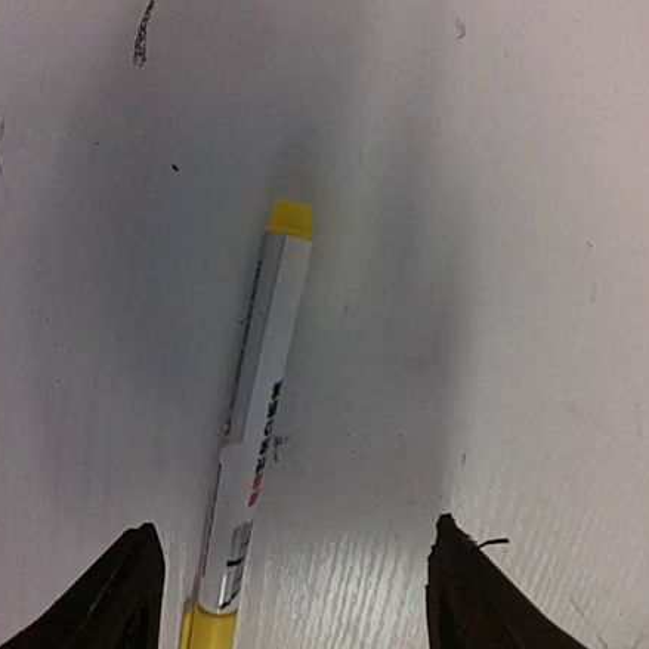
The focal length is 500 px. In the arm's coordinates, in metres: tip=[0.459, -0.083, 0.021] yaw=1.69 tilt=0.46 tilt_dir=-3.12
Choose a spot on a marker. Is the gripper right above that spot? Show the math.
Marker: at (209, 631)
Where the gripper would land: (296, 511)
Gap right in the image ≈ -0.024 m
Gap up in the image ≈ -0.037 m
Image right, in the arm's axes = (cos(yaw), sin(yaw)) = (cos(1.69), sin(1.69)) = (-0.119, 0.993)
Image up, in the arm's axes = (-sin(yaw), cos(yaw)) = (-0.993, -0.119)
Move = gap right × image right + gap up × image up = -0.024 × (-0.119, 0.993) + (-0.037) × (-0.993, -0.119) = (0.040, -0.019) m
Goal = tip + move = (0.459, -0.083) + (0.040, -0.019) = (0.499, -0.102) m
Length of the move = √(0.040² + (-0.019)²) = 0.044 m
Lined up (within 0.02 m)? 0.044 ≥ 0.02, so no
